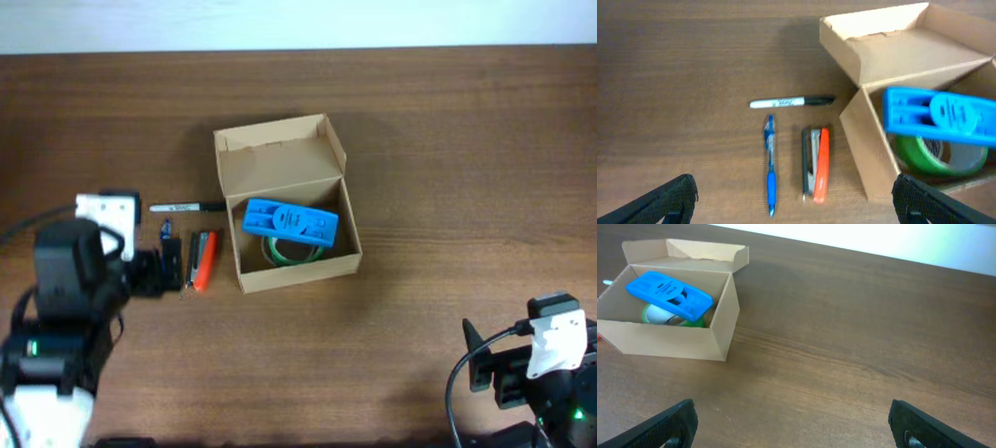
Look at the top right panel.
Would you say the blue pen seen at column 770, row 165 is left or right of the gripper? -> left
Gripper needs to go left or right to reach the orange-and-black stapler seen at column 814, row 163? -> right
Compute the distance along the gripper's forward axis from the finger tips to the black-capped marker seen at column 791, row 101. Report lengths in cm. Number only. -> 23.2
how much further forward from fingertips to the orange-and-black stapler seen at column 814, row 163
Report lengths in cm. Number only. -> 15.5
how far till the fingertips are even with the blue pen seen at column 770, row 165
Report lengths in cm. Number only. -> 15.7
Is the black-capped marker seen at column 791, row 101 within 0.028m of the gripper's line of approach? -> No
